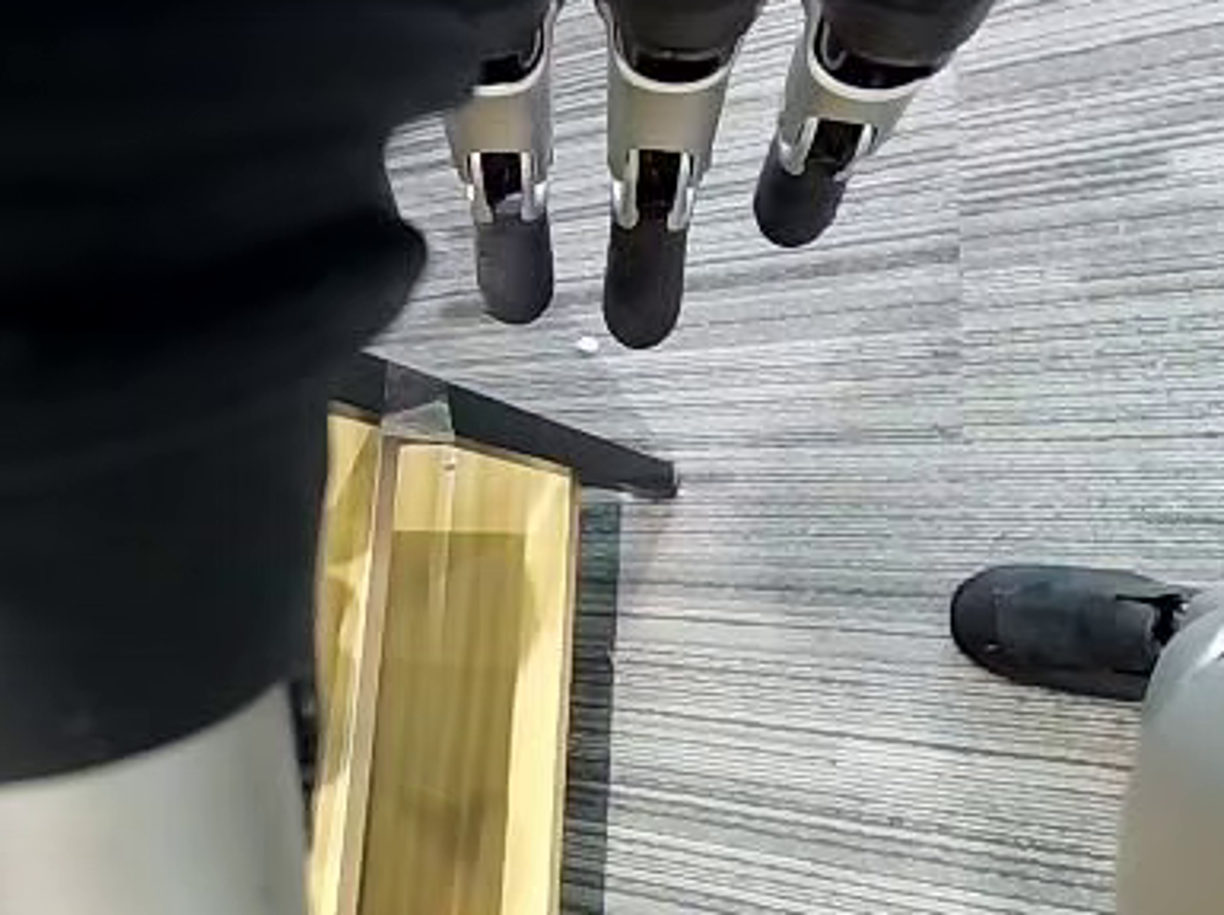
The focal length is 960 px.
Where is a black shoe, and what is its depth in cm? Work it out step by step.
Pixel: (1085, 630)
Endpoints: (1058, 687), (1077, 571)
Apparent size = sqrt((1077 - 1058)^2 + (687 - 571)^2) = 118 px
True size: about 6.0 cm
Distance from the camera = focal length * true size / apparent size = 960 * 6.0 / 118 = 48.8 cm
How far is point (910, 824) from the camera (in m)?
0.530
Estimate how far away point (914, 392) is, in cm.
57.1
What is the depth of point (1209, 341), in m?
0.505
